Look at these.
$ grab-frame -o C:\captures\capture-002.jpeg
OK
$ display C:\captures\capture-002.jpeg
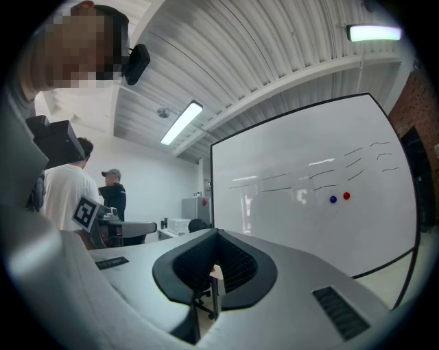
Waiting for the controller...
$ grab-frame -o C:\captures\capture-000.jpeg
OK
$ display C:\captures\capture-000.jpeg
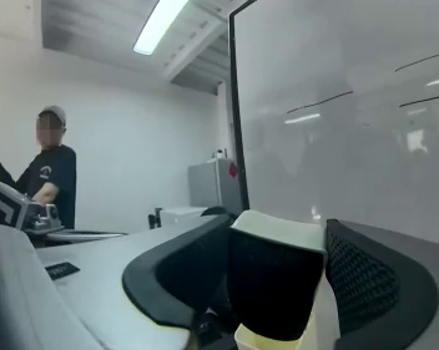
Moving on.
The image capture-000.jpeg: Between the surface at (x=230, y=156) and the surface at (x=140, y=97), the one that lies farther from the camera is the surface at (x=230, y=156).
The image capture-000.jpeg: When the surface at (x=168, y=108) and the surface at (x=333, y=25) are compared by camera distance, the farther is the surface at (x=168, y=108).
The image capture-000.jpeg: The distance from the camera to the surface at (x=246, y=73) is 0.4 metres.
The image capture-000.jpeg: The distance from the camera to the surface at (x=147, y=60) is 2.4 metres.
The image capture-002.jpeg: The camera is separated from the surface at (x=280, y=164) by 0.5 metres.
